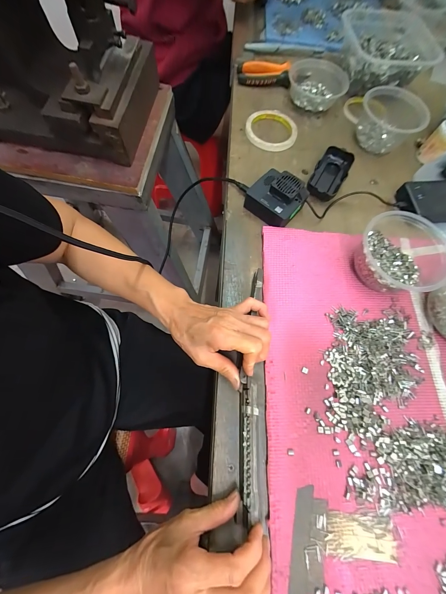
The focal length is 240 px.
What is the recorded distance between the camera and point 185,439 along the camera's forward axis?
89.1 cm

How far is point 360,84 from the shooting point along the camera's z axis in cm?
48.8

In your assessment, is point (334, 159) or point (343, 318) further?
point (334, 159)

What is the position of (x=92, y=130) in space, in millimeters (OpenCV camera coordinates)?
(-216, -275, 403)

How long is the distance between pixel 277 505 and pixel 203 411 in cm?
21.9

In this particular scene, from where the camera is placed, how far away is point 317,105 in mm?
471

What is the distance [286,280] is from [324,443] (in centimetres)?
20.9

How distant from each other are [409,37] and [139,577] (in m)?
0.99

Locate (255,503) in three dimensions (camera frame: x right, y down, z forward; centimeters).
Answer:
(3.3, 20.8, 24.6)

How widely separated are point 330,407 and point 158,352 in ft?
0.95

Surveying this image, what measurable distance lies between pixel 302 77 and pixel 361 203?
304 mm

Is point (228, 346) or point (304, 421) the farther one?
point (304, 421)

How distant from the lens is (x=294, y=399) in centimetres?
30.2

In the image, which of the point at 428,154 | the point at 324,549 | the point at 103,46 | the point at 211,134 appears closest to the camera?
the point at 324,549

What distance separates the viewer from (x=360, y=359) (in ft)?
1.04

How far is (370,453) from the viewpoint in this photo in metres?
0.28

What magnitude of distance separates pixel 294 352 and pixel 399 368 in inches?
5.39

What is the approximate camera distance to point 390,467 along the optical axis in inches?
11.01

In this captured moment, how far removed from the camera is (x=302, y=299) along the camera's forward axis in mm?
347

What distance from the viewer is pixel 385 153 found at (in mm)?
462

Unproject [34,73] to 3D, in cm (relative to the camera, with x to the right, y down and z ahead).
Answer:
(-31.0, -36.8, 40.2)

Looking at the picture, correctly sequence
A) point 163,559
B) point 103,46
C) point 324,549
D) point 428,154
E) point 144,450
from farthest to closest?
point 144,450
point 428,154
point 103,46
point 324,549
point 163,559

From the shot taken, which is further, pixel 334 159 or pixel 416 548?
pixel 334 159
